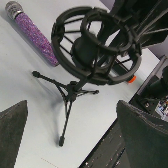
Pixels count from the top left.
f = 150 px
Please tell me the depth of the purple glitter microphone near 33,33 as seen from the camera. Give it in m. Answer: Depth: 0.418 metres.
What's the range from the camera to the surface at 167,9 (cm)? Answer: Roughly 18.1 centimetres.
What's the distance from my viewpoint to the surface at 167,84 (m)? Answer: That's 0.491 metres.
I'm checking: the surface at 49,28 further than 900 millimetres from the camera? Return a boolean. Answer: false
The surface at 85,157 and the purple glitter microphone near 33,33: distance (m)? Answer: It comes to 0.356 metres.
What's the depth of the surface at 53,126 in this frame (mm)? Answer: Its depth is about 354 millimetres.
